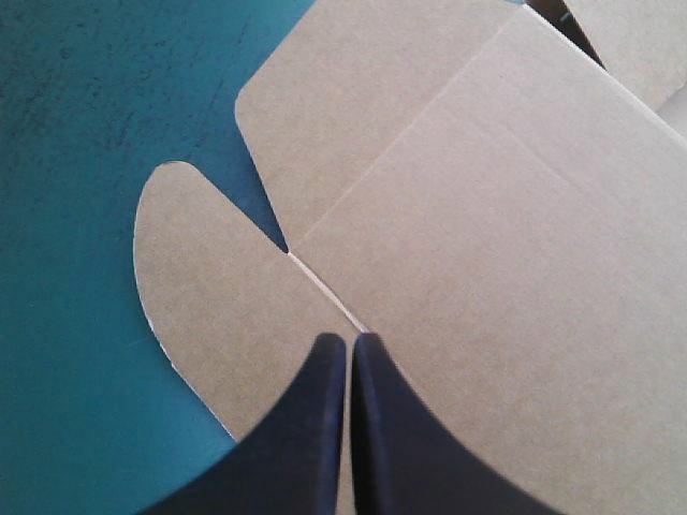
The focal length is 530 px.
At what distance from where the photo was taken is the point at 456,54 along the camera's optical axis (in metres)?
0.283

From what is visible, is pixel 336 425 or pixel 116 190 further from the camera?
pixel 116 190

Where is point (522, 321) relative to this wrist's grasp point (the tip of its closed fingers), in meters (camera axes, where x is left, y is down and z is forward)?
(-0.091, 0.013, 0.151)

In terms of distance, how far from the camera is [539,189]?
0.271 meters

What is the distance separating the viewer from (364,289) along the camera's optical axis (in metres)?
0.301

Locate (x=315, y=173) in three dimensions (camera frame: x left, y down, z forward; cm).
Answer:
(1.6, -3.5, 31.3)

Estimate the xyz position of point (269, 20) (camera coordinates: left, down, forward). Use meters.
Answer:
(0.052, -0.152, 0.383)

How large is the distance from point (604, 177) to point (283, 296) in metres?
0.185

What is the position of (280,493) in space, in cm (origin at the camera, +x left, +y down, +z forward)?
(0.7, 3.1, 6.3)

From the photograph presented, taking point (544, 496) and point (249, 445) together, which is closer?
point (249, 445)

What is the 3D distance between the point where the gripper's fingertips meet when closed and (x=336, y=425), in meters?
0.036

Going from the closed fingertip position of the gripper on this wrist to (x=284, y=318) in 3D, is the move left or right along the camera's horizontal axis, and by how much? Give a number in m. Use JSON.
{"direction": "left", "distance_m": 0.035}

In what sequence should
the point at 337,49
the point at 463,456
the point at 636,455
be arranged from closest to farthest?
the point at 463,456 < the point at 636,455 < the point at 337,49

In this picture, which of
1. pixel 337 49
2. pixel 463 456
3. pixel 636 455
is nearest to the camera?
pixel 463 456

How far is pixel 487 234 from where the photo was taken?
0.916 ft

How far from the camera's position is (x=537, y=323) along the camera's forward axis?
10.67 inches

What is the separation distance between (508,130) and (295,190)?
12.4cm

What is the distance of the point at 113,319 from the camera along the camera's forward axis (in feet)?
1.102

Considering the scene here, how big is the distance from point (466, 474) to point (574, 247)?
0.222 m

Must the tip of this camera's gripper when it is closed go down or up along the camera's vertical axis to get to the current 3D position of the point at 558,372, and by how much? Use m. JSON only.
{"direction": "down", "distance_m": 0.038}

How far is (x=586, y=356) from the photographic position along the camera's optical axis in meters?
0.264

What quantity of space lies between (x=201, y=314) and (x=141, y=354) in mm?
45

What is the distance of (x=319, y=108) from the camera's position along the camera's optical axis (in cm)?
31.4

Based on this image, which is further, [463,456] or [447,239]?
[447,239]

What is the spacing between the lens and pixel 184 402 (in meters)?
0.321

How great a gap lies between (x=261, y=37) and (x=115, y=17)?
0.109m

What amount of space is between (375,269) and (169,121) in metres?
0.182
